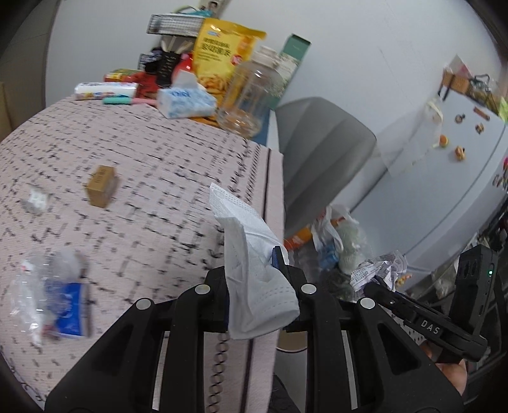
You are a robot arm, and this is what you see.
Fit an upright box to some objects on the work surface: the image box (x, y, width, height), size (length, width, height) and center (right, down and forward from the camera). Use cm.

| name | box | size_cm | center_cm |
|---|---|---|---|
| small brown box | [86, 165, 31, 43] | [4.3, 2.9, 3.2] | [-19.3, -2.3, 19.3] |

